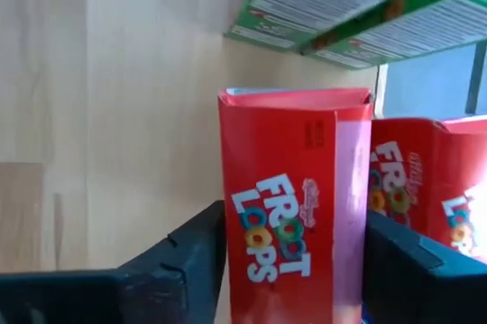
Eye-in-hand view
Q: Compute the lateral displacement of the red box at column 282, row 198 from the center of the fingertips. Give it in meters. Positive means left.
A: 0.005
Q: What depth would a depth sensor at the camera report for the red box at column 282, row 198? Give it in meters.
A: 0.073
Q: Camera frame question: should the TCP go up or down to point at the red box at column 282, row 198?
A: up
